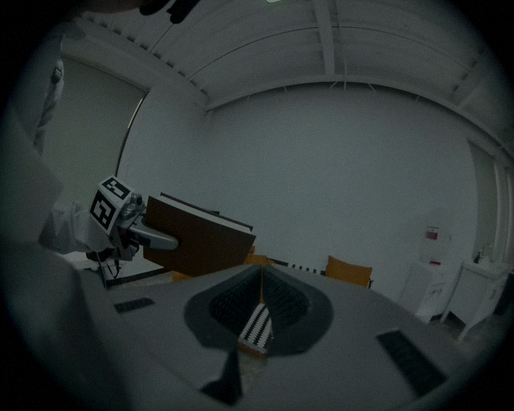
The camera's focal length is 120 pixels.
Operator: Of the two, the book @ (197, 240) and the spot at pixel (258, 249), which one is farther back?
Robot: The farther one is the spot at pixel (258, 249).
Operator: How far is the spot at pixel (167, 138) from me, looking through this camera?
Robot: The depth is 1.30 m.
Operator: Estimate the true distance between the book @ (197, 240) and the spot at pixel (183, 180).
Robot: The distance is about 1.82 m.
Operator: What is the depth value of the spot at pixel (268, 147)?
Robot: Close to 1.26 m.
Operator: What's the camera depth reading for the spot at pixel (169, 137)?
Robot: That's 1.34 m.
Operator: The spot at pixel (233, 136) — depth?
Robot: Looks like 1.49 m.
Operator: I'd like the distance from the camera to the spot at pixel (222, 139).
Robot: 1.56 m from the camera.
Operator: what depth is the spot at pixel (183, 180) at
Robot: It's roughly 1.64 m from the lens.
